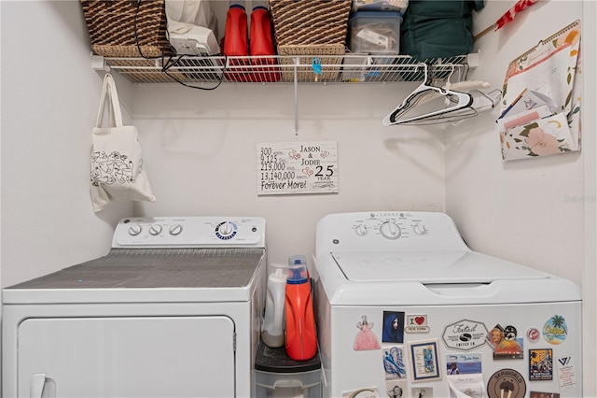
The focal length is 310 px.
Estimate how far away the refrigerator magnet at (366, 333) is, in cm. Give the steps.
Endpoints: (365, 315), (365, 350)
Actual span: about 9.3 cm
Span in pixels = 350 - 315 = 35 px
Distance = focal length * actual span / span in pixels = 310 * 9.3 / 35 = 82.4 cm
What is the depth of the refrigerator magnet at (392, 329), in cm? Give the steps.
Endpoints: (393, 311), (393, 343)
Actual span: about 8.4 cm
Span in pixels = 343 - 311 = 32 px
Distance = focal length * actual span / span in pixels = 310 * 8.4 / 32 = 81.4 cm
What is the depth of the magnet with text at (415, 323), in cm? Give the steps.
Endpoints: (404, 327), (429, 327)
Actual span: about 6.7 cm
Span in pixels = 429 - 404 = 25 px
Distance = focal length * actual span / span in pixels = 310 * 6.7 / 25 = 83.1 cm
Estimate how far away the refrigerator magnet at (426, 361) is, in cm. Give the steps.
Endpoints: (425, 340), (425, 381)
Actual span: about 10.7 cm
Span in pixels = 381 - 340 = 41 px
Distance = focal length * actual span / span in pixels = 310 * 10.7 / 41 = 80.9 cm
